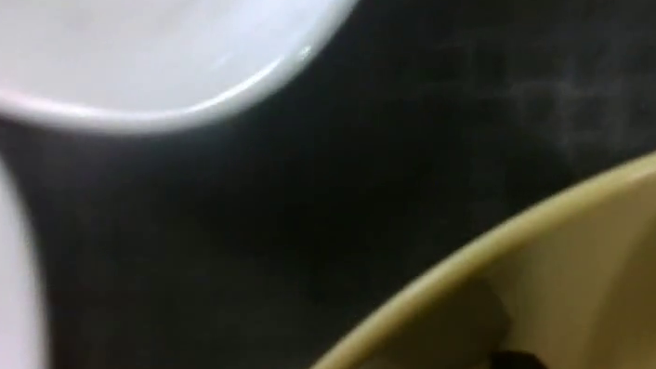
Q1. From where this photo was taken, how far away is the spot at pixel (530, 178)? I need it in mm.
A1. 164

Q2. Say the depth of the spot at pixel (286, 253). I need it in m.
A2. 0.171

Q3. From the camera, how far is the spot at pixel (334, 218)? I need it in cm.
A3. 17.0

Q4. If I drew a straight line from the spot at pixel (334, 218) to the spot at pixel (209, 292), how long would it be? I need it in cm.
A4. 2.9

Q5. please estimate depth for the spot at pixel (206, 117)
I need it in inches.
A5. 5.9

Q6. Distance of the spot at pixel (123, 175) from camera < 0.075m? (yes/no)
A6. no

